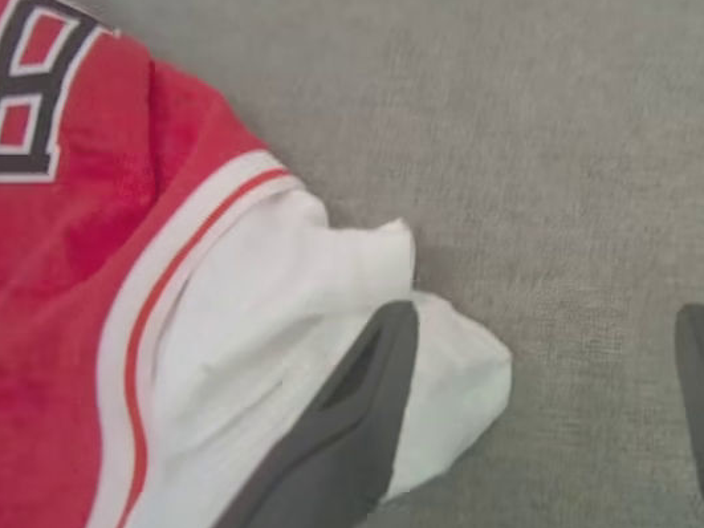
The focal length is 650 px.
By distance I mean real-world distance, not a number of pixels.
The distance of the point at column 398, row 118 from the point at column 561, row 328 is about 3.8in.
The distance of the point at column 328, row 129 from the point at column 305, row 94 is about 0.8in.
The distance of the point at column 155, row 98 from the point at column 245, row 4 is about 3.2in.
